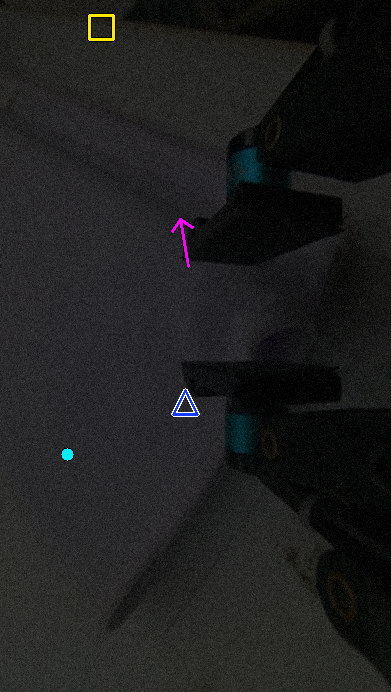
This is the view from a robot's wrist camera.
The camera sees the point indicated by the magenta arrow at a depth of 160 mm.
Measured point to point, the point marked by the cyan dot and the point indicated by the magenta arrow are 127 mm apart.
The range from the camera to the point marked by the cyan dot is 177 mm.
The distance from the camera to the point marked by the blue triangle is 144 mm.
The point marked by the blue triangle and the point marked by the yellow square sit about 232 mm from each other.
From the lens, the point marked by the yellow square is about 211 mm away.
